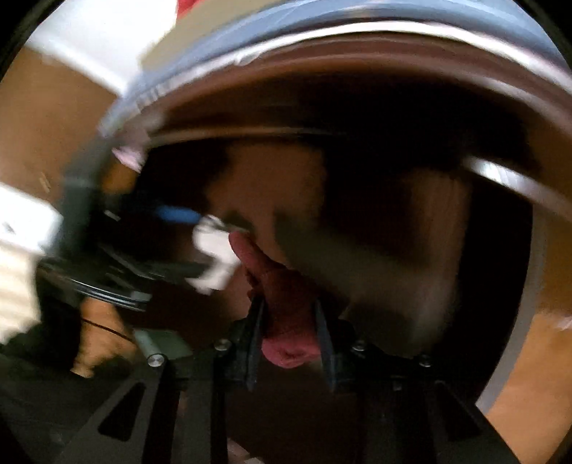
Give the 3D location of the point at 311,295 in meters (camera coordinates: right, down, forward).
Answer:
(0.014, 0.034, 0.116)

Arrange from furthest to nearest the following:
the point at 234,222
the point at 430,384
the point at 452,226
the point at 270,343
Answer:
the point at 234,222, the point at 452,226, the point at 270,343, the point at 430,384

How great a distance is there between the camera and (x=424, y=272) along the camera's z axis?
0.137 meters

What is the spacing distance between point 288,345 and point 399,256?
10.3cm

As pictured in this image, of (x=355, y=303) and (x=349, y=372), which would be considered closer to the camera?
(x=349, y=372)

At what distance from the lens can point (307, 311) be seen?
10.8 cm

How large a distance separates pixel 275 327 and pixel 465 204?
0.542 ft

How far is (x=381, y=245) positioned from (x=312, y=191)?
3.05 inches

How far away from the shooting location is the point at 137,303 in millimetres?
151

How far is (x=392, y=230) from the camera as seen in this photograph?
0.511ft

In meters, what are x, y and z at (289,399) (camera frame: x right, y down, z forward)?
(0.003, 0.131, 0.138)

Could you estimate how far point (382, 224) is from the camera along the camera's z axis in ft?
0.527

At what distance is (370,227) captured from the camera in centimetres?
16.5

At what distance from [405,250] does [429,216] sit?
3.4 cm

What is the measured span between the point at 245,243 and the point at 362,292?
9.2 cm

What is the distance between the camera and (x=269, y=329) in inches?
4.07

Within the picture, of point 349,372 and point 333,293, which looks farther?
point 333,293

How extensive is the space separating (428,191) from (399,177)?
1.07 inches

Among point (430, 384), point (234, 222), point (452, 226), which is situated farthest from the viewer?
point (234, 222)

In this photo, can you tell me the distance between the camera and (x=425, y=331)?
4.85 inches

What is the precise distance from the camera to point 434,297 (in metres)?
0.128

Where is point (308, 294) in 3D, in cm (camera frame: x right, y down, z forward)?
(1.2, 3.4, 11.6)

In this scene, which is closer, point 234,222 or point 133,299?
point 133,299
